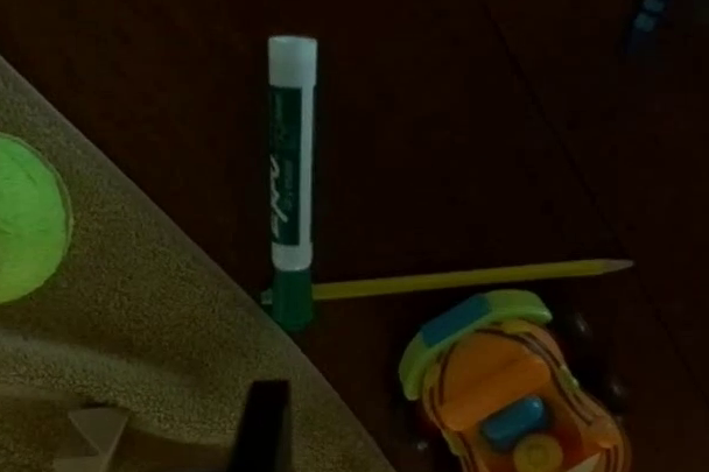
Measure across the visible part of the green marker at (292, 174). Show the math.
Physical size ≈ 12.2 cm
Edge pixels: (292, 36), (292, 331)
Size in pixels = 331 − 36 = 295 px
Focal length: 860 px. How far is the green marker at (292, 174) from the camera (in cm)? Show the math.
Distance = focal length × physical size ÷ size in pixels = 860 × 12.2 ÷ 295 = 35.6 cm
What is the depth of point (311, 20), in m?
0.333
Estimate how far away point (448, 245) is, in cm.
38.4
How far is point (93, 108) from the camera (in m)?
0.336
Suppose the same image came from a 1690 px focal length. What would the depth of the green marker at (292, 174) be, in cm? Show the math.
Distance = focal length × physical size ÷ size in pixels = 1690 × 12.2 ÷ 295 = 69.9 cm
